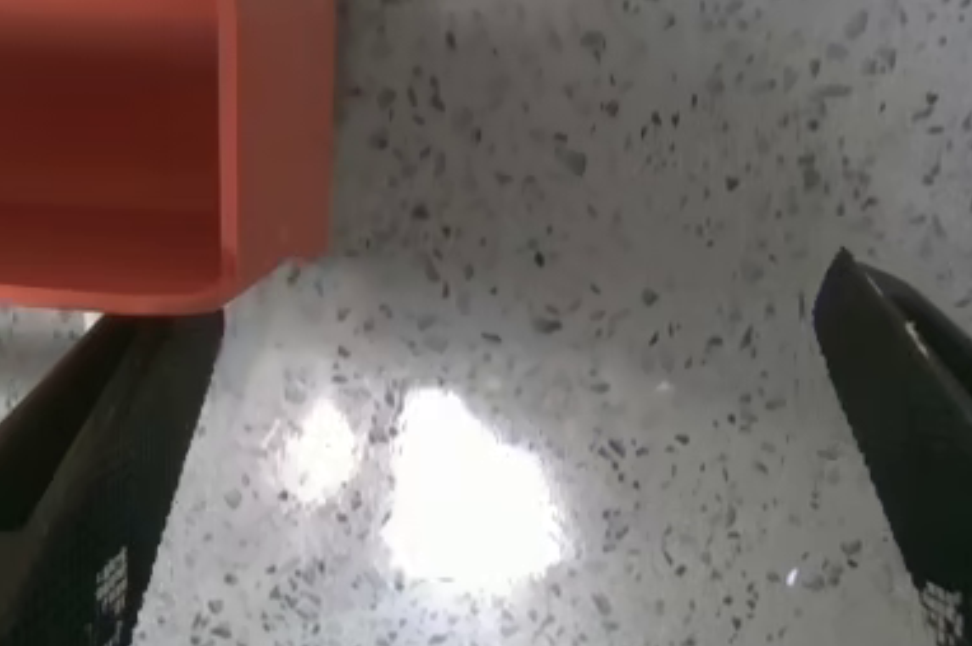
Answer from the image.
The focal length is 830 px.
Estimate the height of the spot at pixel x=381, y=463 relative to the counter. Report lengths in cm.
About 0.0 cm.

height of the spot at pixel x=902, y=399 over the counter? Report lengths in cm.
About 5.9 cm.

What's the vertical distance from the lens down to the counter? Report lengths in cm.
About 15.8 cm.

